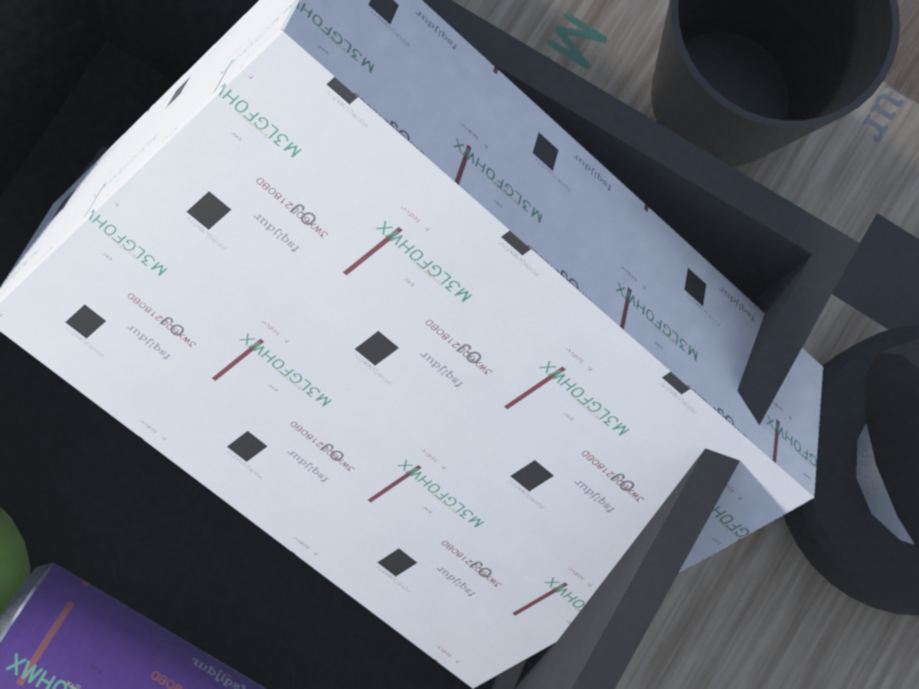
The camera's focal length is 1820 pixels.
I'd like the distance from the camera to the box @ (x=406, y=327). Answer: 54.4 centimetres
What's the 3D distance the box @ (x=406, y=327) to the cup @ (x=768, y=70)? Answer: 32.7 centimetres
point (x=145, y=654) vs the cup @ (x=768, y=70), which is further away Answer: the cup @ (x=768, y=70)
